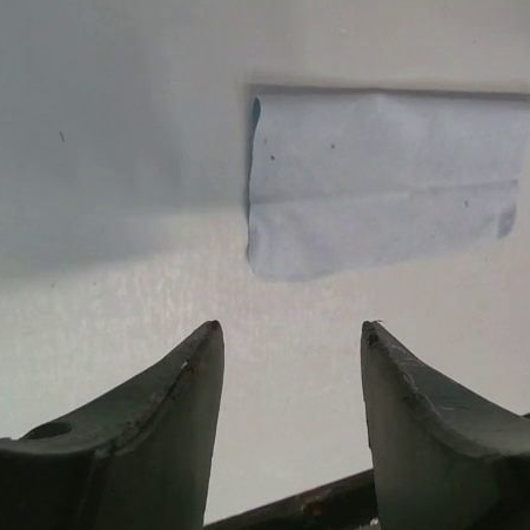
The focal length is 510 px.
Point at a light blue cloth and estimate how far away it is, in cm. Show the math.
Location: (386, 170)
Opposite edges: (394, 262), (399, 92)
Size in the image = sqrt((399 - 394)^2 + (262 - 92)^2) = 170 px
True size: about 7.1 cm
Depth = focal length * true size / size in the image = 510 * 7.1 / 170 = 21.3 cm
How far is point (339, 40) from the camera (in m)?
0.172
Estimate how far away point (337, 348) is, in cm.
22.8
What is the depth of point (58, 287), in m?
0.161
